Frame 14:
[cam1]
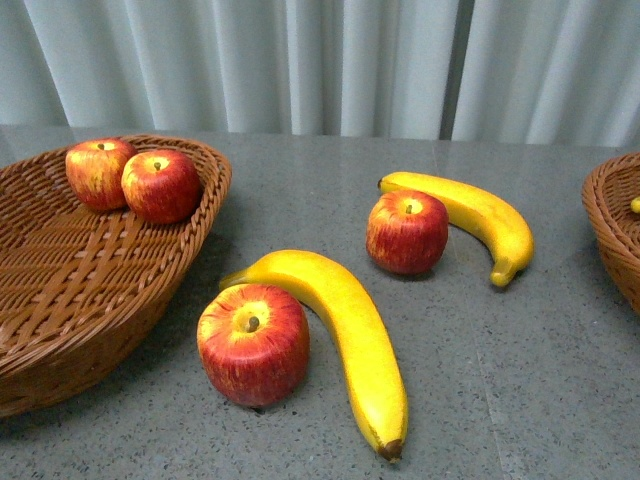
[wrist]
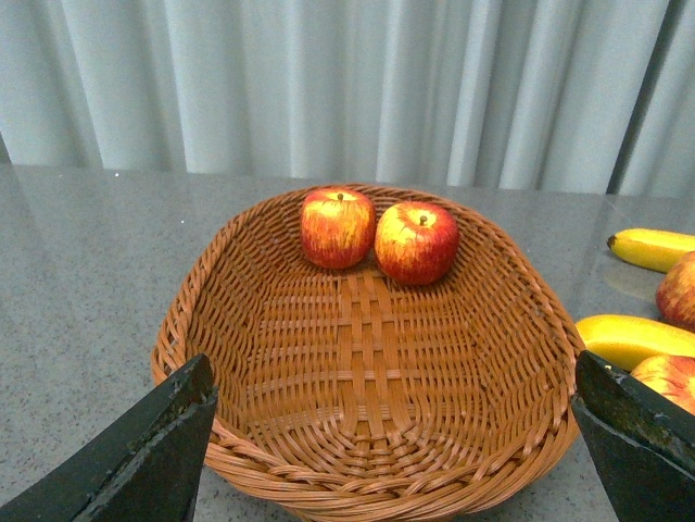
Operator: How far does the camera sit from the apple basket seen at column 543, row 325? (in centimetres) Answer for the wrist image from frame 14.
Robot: Its depth is about 26.0 cm.
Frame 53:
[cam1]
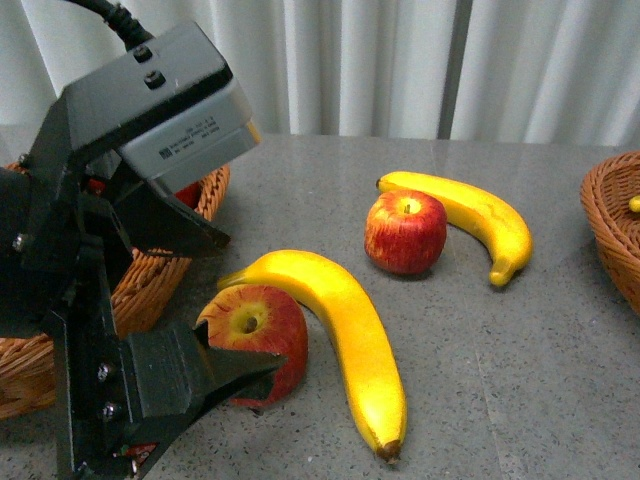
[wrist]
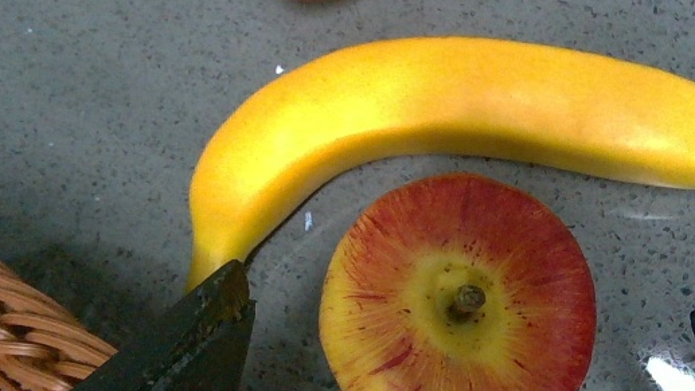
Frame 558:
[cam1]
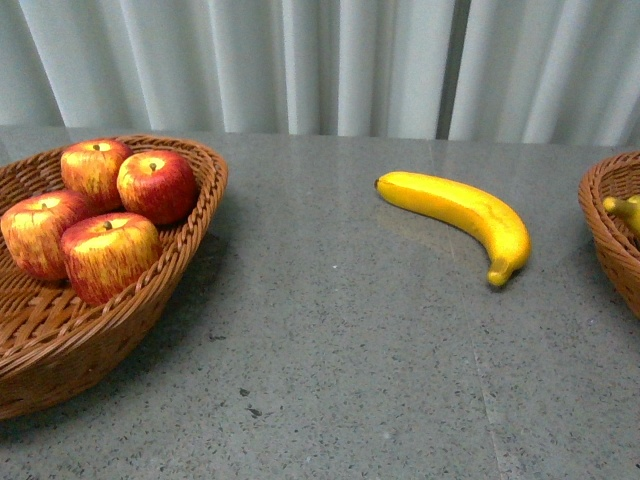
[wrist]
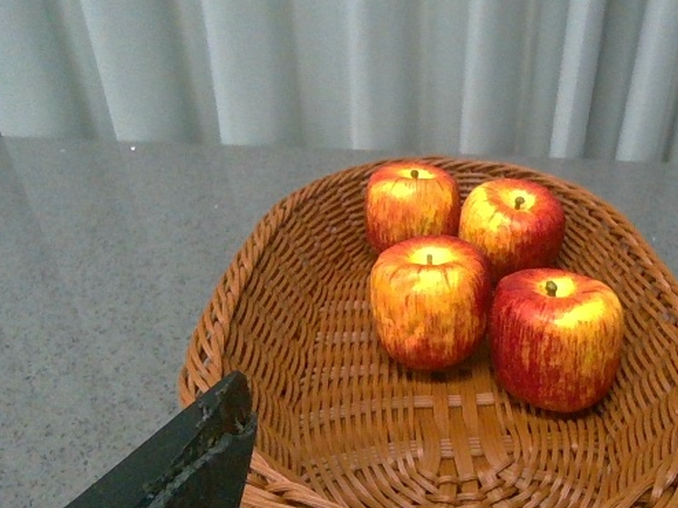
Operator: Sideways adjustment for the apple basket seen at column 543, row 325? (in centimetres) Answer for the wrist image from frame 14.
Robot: I'd say 11.0 cm to the right.
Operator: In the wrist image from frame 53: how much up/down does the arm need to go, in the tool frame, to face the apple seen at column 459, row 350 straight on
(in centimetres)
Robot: Move 2.5 cm down.
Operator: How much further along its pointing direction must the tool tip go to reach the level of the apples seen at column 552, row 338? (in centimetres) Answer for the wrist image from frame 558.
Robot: 12.2 cm along the approach axis.
